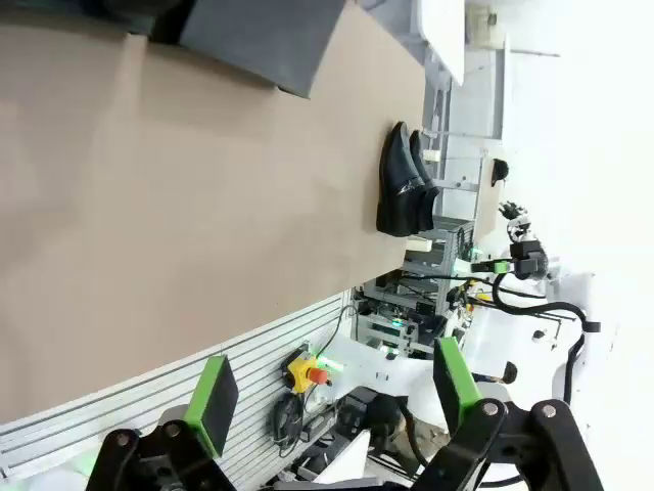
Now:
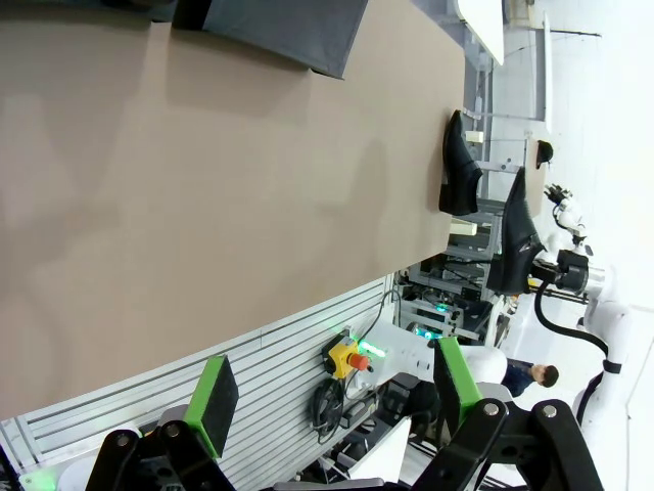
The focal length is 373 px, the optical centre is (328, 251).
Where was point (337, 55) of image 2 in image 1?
[305, 75]
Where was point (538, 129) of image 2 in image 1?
[494, 147]
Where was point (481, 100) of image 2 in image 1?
[438, 119]
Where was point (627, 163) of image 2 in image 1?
[583, 179]
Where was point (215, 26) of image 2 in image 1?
[191, 41]
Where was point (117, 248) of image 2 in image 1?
[86, 259]
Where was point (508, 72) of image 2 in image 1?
[466, 91]
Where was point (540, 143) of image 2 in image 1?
[495, 161]
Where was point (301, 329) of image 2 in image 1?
[261, 344]
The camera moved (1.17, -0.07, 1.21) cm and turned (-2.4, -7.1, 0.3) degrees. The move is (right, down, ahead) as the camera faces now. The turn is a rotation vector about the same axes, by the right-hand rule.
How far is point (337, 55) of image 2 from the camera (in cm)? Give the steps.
Same point in image 1: (305, 75)
Lens distortion: too large to triangulate
Estimated depth ≈ 41.9 cm
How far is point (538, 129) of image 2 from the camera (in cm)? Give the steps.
Same point in image 1: (494, 147)
Lens distortion: too large to triangulate
Estimated depth ≈ 336.9 cm
